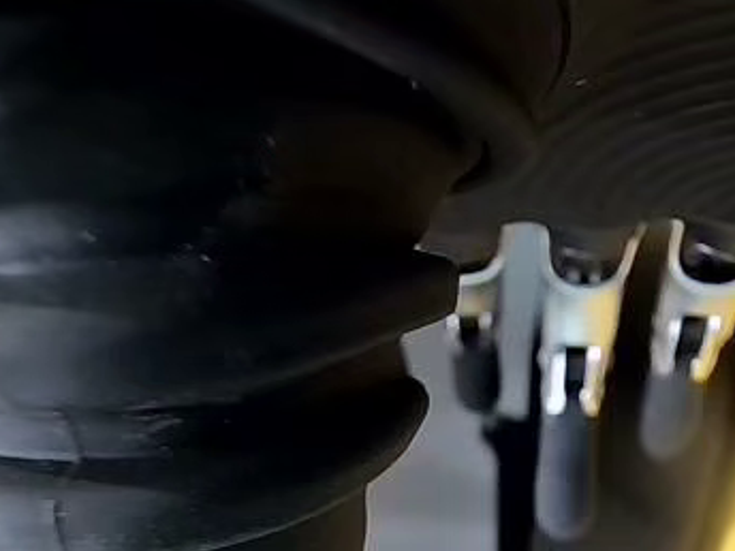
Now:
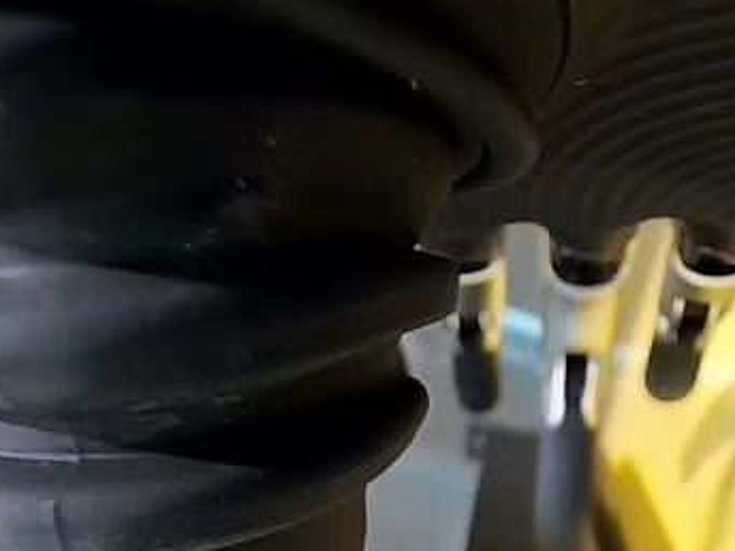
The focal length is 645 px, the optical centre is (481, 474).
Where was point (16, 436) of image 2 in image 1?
on the gripper
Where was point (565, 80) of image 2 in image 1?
on the gripper
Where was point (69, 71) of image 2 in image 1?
on the gripper
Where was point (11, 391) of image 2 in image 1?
on the gripper
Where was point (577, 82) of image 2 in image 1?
on the gripper
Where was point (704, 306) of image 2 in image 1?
on the gripper
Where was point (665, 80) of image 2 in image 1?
on the gripper
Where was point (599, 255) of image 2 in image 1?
on the gripper
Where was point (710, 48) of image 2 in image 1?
on the gripper
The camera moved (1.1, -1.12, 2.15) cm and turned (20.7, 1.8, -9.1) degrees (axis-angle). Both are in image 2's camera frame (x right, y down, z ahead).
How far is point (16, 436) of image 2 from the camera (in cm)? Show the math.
In image 1: it moves with the camera, so can't triangulate
Depth ~ 5.7 cm
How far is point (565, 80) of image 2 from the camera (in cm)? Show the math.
In image 1: it moves with the camera, so can't triangulate
Depth ~ 6.4 cm
